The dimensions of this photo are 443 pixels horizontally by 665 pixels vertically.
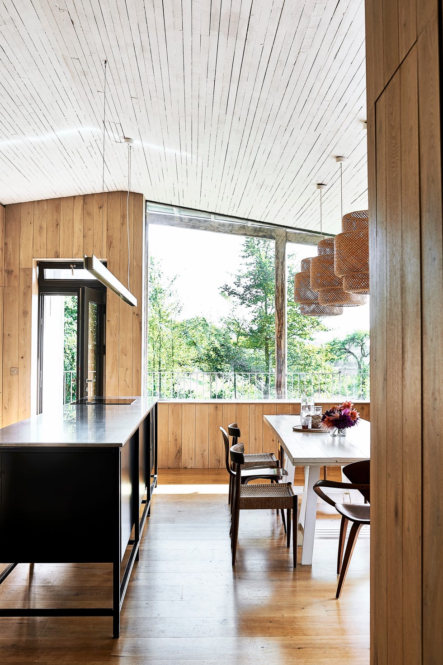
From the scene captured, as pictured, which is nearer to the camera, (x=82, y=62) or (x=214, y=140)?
(x=82, y=62)

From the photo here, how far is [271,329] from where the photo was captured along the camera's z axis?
6633 mm

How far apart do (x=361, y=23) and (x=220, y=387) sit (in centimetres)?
463

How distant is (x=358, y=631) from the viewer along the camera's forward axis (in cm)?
257

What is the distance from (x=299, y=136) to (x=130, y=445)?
262 cm

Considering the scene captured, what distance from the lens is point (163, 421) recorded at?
20.6 feet

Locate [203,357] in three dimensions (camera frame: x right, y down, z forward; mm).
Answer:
(-228, 320, 6559)

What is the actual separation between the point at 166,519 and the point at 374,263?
11.3ft

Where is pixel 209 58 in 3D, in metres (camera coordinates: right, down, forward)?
(-0.07, -1.67, 3.13)

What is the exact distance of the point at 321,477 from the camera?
19.0 feet

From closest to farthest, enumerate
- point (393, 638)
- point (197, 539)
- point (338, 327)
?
point (393, 638) < point (197, 539) < point (338, 327)

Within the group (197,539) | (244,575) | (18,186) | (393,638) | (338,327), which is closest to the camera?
(393,638)

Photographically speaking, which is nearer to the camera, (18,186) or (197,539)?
(197,539)

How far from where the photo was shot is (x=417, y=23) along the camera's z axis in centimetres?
120

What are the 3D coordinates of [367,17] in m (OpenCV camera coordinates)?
(0.45, -0.98, 1.60)

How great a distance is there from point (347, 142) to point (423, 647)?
3.57 meters

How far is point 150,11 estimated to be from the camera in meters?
2.76

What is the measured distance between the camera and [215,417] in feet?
20.7

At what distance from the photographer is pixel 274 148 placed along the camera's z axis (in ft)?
14.0

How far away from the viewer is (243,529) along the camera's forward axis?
13.6 ft

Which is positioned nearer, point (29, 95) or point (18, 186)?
point (29, 95)

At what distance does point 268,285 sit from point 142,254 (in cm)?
165

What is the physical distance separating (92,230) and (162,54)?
3200mm
